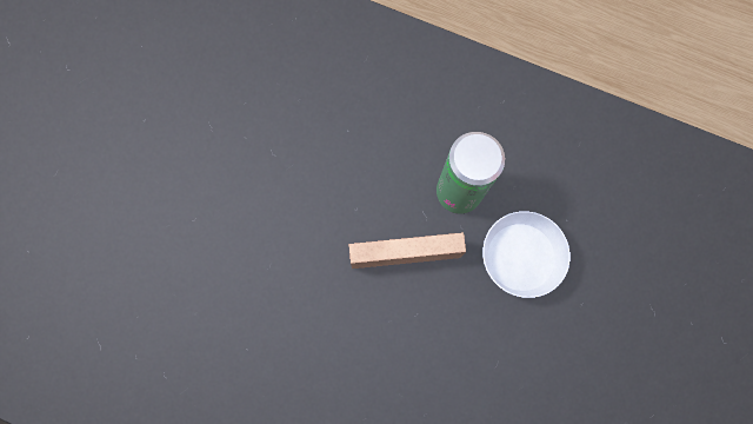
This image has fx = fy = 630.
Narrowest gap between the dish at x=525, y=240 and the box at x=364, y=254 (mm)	20
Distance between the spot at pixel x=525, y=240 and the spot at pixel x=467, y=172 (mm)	156
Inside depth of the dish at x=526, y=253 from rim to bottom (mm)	24
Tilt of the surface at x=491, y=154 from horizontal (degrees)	0
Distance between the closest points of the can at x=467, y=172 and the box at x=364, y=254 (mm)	30
